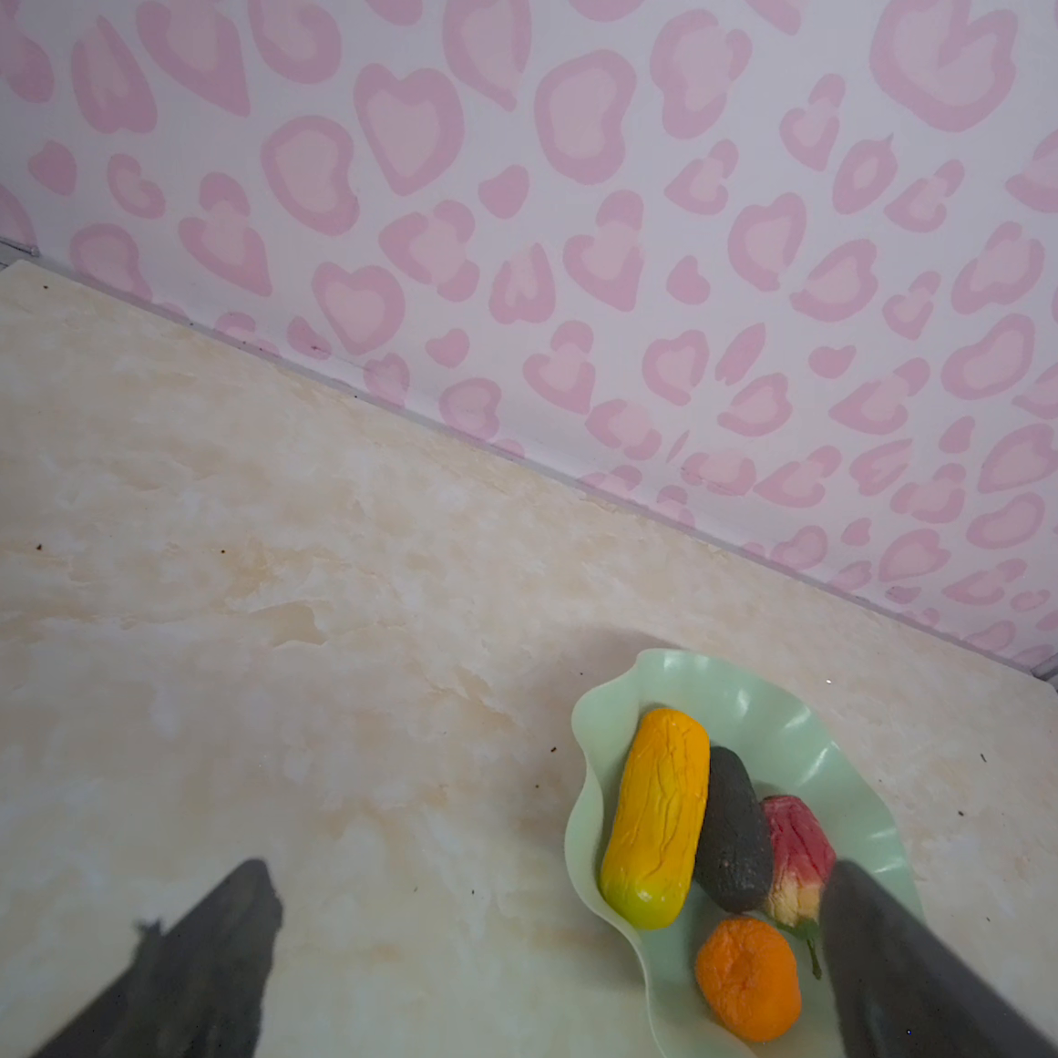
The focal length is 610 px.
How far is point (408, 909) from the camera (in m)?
0.293
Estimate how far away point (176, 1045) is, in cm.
7.1
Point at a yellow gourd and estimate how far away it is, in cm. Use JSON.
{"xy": [659, 817], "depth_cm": 33.2}
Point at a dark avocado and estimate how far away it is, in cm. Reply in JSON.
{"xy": [732, 863], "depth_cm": 33.0}
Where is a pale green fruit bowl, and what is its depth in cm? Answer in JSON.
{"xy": [756, 719], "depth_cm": 41.3}
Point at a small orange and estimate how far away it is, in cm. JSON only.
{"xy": [744, 966], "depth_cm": 31.0}
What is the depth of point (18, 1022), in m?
0.218
